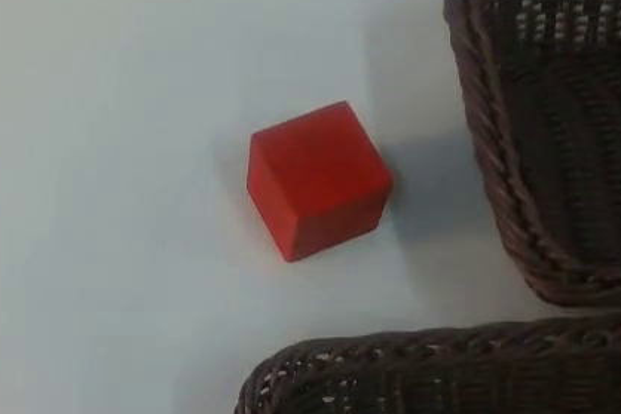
For the red cube, the width is 6.6 cm.
